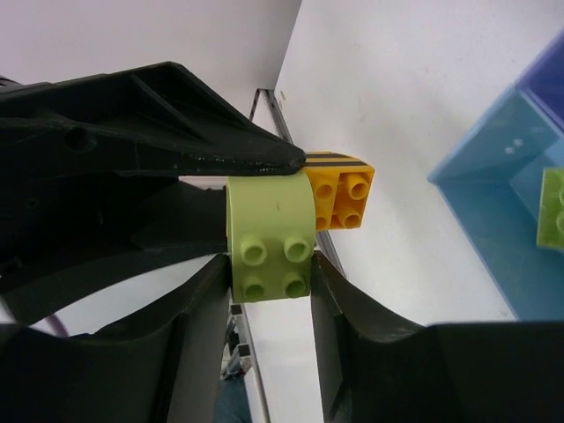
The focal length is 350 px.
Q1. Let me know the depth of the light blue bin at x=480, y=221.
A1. 21.7 centimetres or so.

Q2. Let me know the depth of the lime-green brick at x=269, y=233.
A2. 12.8 centimetres or so.

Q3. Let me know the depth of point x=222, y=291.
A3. 11.9 centimetres or so.

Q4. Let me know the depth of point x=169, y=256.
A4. 15.1 centimetres or so.

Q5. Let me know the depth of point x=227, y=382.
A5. 96.4 centimetres or so.

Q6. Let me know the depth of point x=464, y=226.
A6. 20.9 centimetres or so.

